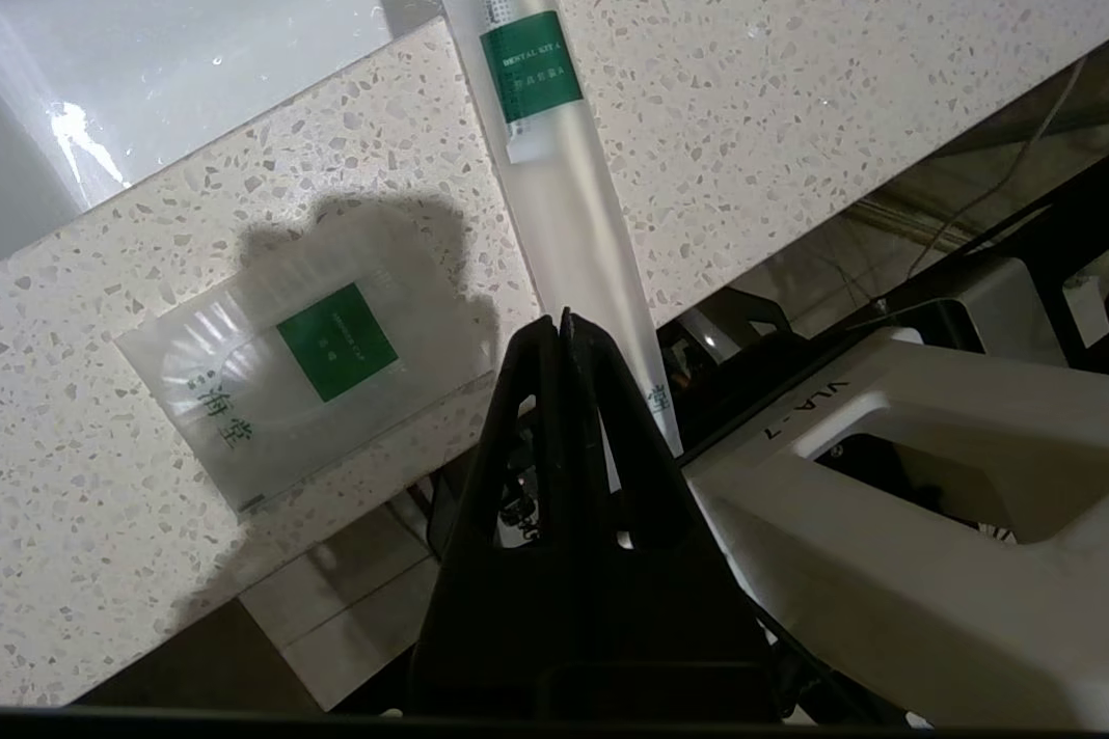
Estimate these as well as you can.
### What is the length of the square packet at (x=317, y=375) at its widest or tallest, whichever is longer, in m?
Maybe 0.099 m.

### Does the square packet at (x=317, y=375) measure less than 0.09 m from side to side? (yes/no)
yes

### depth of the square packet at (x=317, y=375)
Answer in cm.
Maybe 21.9 cm.

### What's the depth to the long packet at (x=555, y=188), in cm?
Somewhere near 22.5 cm.

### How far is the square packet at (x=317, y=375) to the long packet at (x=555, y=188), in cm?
That's roughly 10.0 cm.

